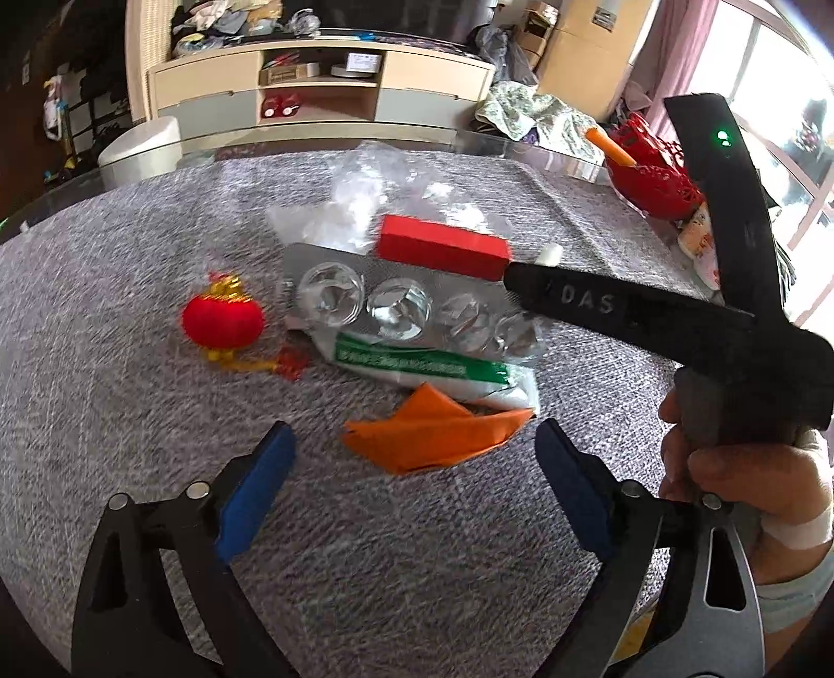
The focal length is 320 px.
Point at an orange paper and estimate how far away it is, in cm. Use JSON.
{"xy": [433, 437], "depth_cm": 10.9}
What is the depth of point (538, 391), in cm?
15.2
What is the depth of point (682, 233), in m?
0.36
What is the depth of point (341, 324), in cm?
12.6
